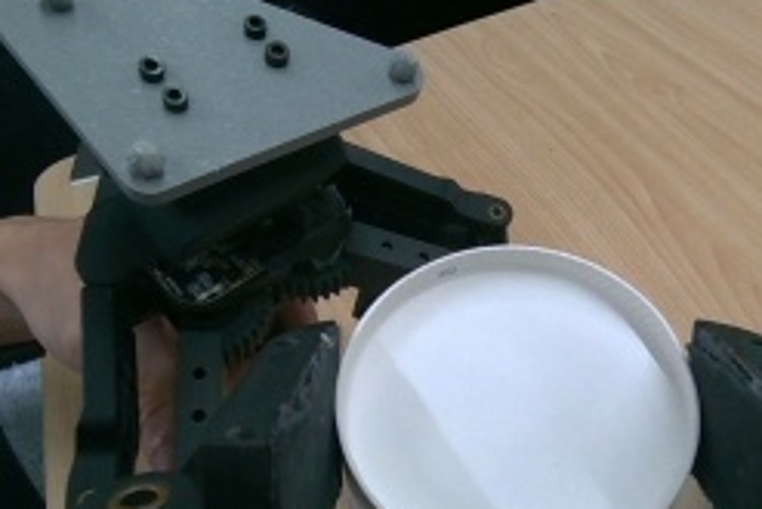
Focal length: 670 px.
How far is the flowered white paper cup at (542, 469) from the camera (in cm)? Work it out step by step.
Real size: about 4.7 cm
Edges: (350, 482), (692, 459)
Size in the image = sqrt((692 - 350)^2 + (482 - 459)^2) = 343 px
Distance = focal length * real size / size in the image = 670 * 4.7 / 343 = 9.2 cm
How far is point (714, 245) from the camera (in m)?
0.340
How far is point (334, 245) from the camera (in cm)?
17.9
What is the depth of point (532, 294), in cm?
11.8
